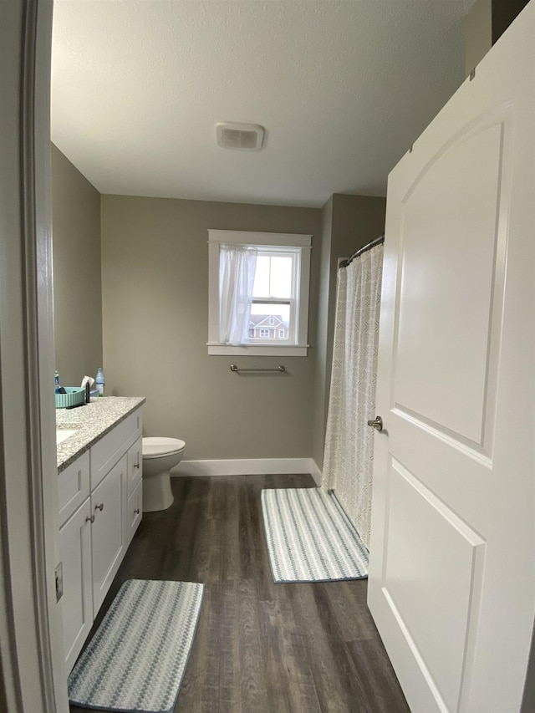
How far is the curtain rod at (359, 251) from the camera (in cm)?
206.8
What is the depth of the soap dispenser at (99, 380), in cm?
255.7
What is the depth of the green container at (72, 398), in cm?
187.3
